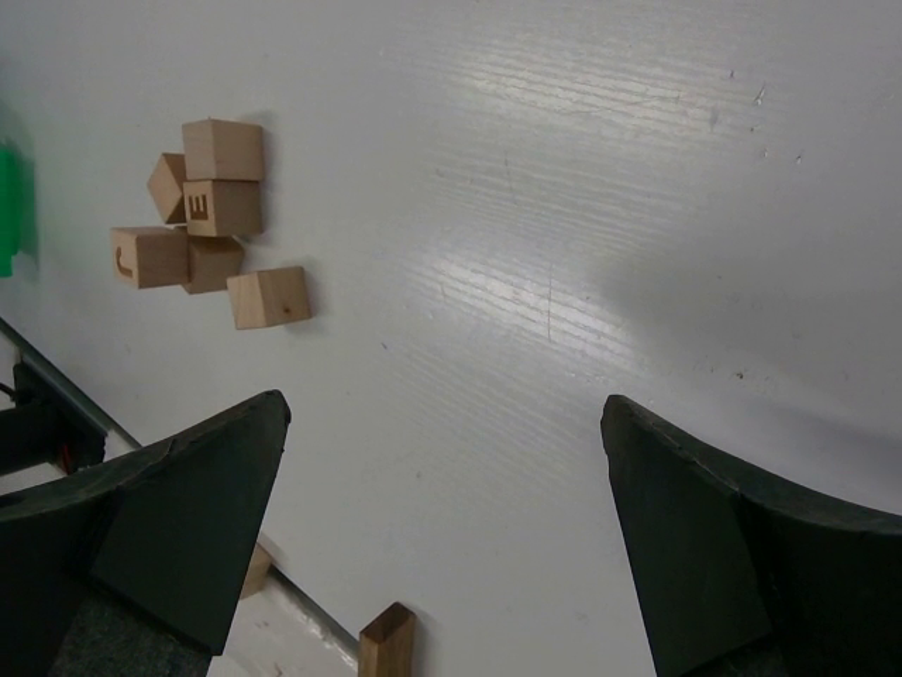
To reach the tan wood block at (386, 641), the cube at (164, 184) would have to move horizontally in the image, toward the right.
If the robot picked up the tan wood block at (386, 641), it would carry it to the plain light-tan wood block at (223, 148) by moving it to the left in the frame.
